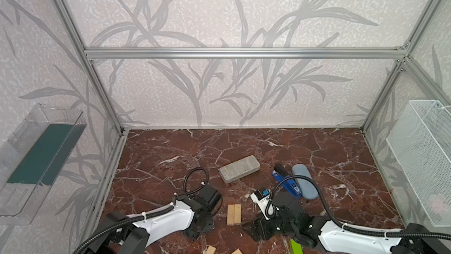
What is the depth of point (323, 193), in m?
1.020
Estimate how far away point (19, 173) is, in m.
0.683
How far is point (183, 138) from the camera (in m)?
1.206
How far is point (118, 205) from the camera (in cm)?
98.4
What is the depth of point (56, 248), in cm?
84.4
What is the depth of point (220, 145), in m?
1.183
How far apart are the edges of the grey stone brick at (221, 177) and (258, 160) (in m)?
0.170
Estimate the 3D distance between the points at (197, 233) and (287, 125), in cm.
72.2
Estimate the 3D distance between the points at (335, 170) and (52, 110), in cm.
104.6
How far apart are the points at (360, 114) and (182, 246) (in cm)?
99.5
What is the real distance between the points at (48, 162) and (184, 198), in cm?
34.5
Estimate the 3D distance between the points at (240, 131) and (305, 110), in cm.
32.3
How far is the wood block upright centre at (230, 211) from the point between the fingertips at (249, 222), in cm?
11.4
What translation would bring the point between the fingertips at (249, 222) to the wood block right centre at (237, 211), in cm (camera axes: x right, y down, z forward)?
-3.8, -1.4, 9.7
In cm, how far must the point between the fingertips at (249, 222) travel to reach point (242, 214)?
10.0
